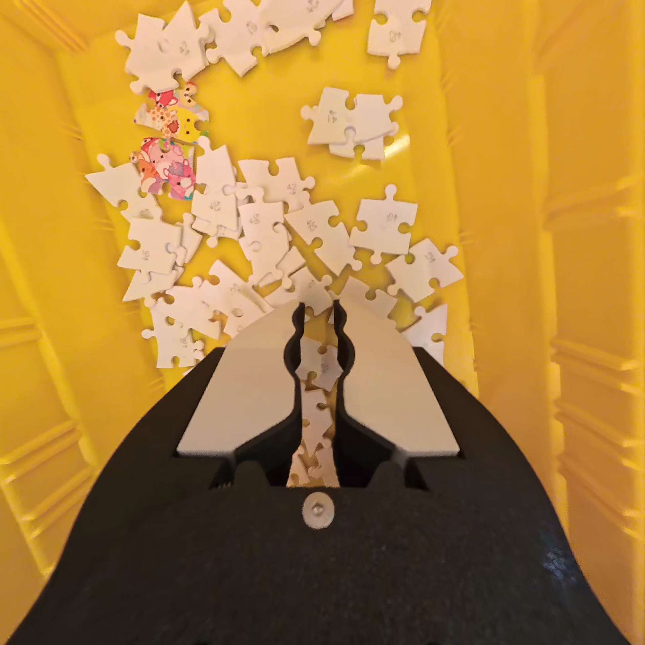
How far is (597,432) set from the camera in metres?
0.086

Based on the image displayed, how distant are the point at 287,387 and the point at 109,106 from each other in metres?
0.173

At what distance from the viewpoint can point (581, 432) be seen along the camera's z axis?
0.302 ft

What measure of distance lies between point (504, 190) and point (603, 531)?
0.124 m

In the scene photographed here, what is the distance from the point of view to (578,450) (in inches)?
3.72

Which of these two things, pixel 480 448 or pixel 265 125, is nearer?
pixel 480 448

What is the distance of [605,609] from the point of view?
0.097 metres

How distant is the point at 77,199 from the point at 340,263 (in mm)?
134

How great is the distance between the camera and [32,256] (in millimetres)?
113

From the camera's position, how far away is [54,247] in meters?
0.121

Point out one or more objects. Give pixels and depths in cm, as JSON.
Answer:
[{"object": "yellow bin", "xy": [558, 209], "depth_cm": 8.4}]

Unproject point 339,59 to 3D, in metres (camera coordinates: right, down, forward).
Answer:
(0.008, -0.123, 0.127)

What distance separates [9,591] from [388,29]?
0.261m

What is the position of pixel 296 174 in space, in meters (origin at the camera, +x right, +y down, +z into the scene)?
(-0.013, -0.073, 0.134)

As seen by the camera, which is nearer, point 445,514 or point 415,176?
point 445,514

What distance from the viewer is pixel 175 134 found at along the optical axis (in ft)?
0.439

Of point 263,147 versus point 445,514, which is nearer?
point 445,514

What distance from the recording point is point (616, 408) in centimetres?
7.9
